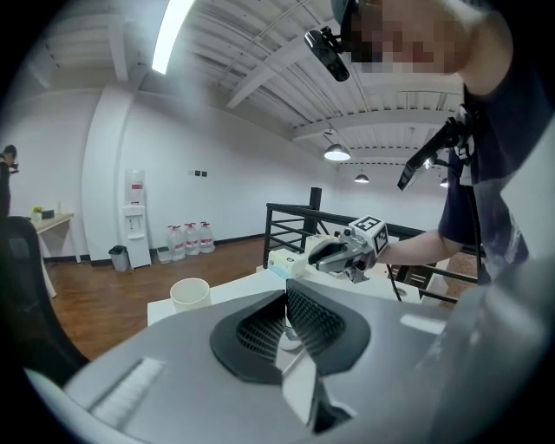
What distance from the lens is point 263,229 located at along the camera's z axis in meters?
3.215

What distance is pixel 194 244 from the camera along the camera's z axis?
75.73 inches

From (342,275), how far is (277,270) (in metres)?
0.295

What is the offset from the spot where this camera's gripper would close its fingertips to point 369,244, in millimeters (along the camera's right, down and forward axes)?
(191, 2, 147)

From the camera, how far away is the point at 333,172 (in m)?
5.241

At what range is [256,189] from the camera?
2862 millimetres

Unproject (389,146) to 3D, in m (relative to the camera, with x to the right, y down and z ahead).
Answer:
(3.284, -2.206, 2.965)

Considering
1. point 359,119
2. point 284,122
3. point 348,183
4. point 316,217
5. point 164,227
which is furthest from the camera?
point 348,183

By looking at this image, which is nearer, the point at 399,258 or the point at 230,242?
the point at 399,258

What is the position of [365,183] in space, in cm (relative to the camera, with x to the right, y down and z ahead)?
(344.2, -149.4, 468.7)

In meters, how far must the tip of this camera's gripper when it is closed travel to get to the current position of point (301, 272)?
0.439

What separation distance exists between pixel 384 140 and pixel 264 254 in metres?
4.198

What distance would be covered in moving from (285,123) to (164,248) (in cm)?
370.9

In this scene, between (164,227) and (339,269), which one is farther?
(164,227)

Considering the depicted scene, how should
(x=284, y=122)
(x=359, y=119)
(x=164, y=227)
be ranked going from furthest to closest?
(x=284, y=122), (x=359, y=119), (x=164, y=227)

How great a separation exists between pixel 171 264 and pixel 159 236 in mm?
572

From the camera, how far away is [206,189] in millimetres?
2144

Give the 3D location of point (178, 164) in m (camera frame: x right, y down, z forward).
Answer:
(-1.653, -0.906, 1.719)

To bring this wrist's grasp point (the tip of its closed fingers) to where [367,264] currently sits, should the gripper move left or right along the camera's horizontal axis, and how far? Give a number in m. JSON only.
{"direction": "right", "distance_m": 0.187}

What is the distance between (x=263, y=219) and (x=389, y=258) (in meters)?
2.970

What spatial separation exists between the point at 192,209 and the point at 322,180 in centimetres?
430.9

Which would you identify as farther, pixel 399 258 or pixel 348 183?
pixel 348 183

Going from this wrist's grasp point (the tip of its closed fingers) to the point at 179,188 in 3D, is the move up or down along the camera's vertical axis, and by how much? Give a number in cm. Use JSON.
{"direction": "up", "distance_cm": 57.3}

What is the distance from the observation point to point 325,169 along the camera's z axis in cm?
476.6

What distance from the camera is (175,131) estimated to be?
153.2cm

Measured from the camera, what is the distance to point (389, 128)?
2110 millimetres

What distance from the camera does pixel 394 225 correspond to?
0.741m
